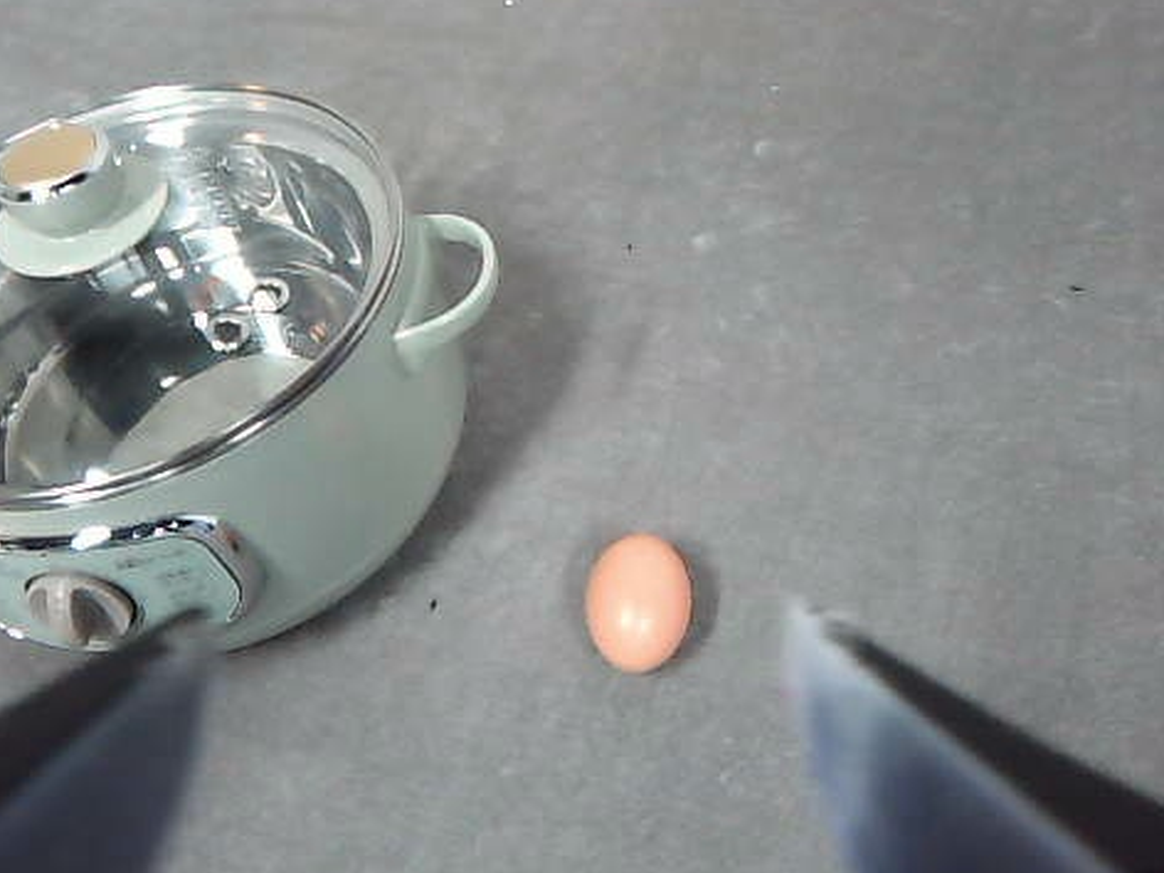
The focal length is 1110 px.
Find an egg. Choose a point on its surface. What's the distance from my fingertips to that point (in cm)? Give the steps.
Where the fingertips would meet: at (521, 632), depth ~ 13.4 cm
Egg: at (642, 600), depth ~ 43.8 cm
Ahead = object depth - fingertip depth = 43.8 - 13.4 = 30.4 cm
Right of the fingertips ~ 4.7 cm
Down from the fingertips ~ 4.6 cm
Total distance = sqrt(ahead**2 + right**2 + down**2) = sqrt(30.4**2 + 4.7**2 + 4.6**2) = 31.1 cm
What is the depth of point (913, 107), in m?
0.647
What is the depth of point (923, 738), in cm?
10.2
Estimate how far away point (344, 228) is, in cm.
50.0
